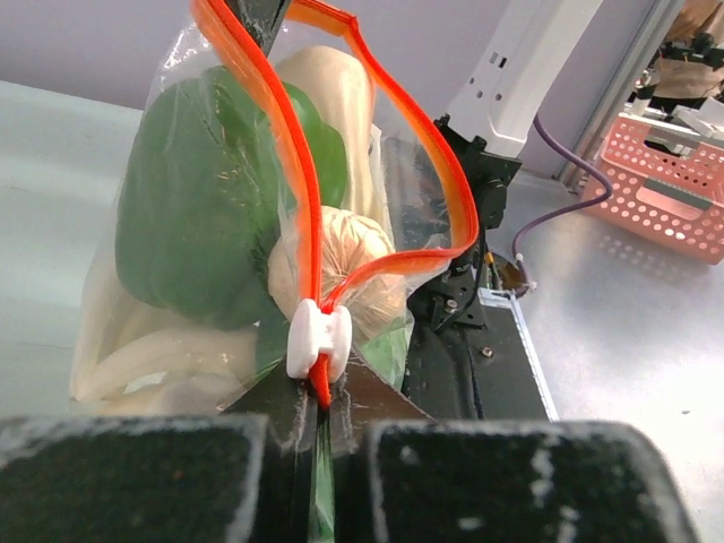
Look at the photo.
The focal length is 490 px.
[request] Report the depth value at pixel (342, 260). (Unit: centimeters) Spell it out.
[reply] fifteen centimetres
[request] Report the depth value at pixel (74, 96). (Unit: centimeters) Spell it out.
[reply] sixty-six centimetres
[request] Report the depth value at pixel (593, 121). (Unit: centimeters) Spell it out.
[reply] seventy-five centimetres
